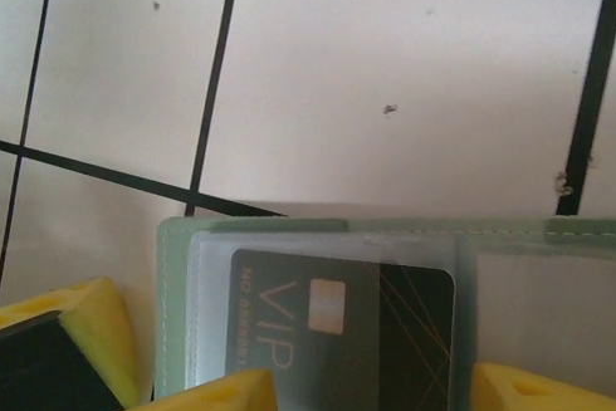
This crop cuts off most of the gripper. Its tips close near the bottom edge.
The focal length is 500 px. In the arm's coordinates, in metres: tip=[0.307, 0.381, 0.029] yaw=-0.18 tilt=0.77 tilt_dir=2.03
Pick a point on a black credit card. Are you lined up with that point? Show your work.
Black credit card: pixel (374, 370)
Going straight down, the gripper lands at: (398, 382)
Offset right in the image ≈ -0.005 m
Offset up in the image ≈ 0.002 m
Image right, in the arm's axes = (cos(yaw), sin(yaw)) = (cos(-0.18), sin(-0.18)) = (0.984, -0.179)
Image up, in the arm's axes = (-sin(yaw), cos(yaw)) = (0.179, 0.984)
Move = offset right × image right + offset up × image up = -0.005 × (0.984, -0.179) + 0.002 × (0.179, 0.984) = (-0.005, 0.003) m
Goal = tip + move = (0.307, 0.381) + (-0.005, 0.003) = (0.302, 0.384) m
Distance to move = √((-0.005)² + 0.003²) = 0.006 m
Lined up (within 0.02 m)? 0.006 < 0.02, so yes
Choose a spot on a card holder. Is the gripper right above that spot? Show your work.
Card holder: pixel (612, 246)
Going straight down, the gripper lands at: (398, 382)
Offset right in the image ≈ 0.042 m
Offset up in the image ≈ 0.027 m
Image right, in the arm's axes = (cos(yaw), sin(yaw)) = (cos(-0.18), sin(-0.18)) = (0.984, -0.179)
Image up, in the arm's axes = (-sin(yaw), cos(yaw)) = (0.179, 0.984)
Move = offset right × image right + offset up × image up = 0.042 × (0.984, -0.179) + 0.027 × (0.179, 0.984) = (0.046, 0.019) m
Goal = tip + move = (0.307, 0.381) + (0.046, 0.019) = (0.353, 0.400) m
Distance to move = √(0.046² + 0.019²) = 0.050 m
Lined up (within 0.02 m)? 0.050 ≥ 0.02, so no
